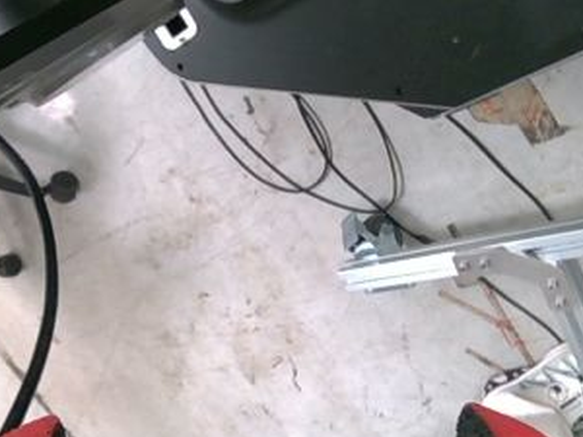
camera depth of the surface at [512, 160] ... 44.7in.
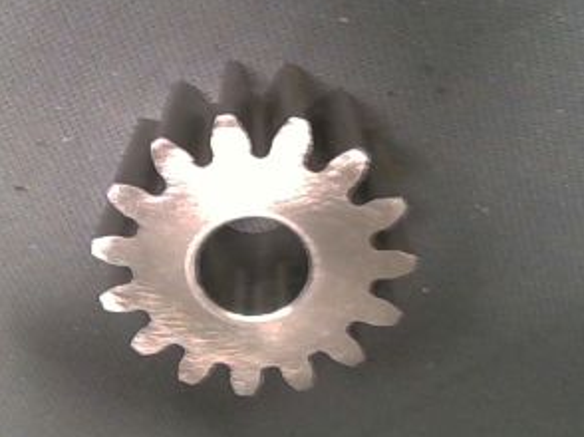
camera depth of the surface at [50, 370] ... 5.3in.
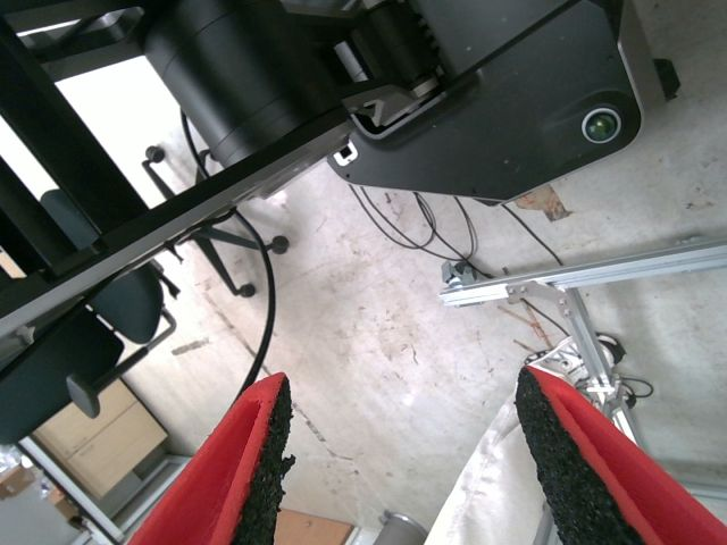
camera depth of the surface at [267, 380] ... 3.6in.
